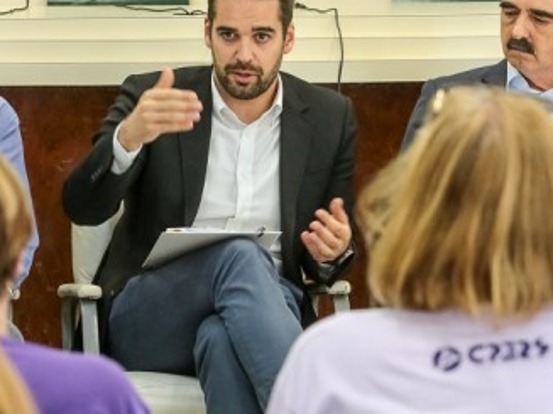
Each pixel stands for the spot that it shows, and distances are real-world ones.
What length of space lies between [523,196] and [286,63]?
4.07 m

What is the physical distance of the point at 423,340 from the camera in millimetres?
3212

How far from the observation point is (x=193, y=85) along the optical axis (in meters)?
6.71

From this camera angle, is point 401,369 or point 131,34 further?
point 131,34

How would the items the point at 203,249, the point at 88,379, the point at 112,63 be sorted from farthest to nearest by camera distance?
the point at 112,63, the point at 203,249, the point at 88,379

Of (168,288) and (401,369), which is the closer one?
(401,369)

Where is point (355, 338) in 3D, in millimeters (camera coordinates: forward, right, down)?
(3237, 96, 159)

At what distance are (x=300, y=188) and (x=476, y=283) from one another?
329cm

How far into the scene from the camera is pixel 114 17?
24.3 ft

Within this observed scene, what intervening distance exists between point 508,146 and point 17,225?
610 mm

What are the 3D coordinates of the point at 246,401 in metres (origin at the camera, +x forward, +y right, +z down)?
(5.72, -0.06, 0.41)

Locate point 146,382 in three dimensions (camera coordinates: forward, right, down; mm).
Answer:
(6005, -292, 394)

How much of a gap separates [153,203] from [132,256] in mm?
147

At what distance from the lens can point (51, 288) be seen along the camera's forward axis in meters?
7.16

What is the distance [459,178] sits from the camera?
10.8 ft

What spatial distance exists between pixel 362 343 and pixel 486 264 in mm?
184

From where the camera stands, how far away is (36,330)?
7198 millimetres

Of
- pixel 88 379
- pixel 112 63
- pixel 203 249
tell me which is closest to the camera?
pixel 88 379

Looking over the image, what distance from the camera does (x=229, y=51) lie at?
6.56 metres

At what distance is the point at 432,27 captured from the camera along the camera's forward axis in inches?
292

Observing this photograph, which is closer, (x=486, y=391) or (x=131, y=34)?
(x=486, y=391)

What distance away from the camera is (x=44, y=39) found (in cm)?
720

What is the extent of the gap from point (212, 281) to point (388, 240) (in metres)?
2.62
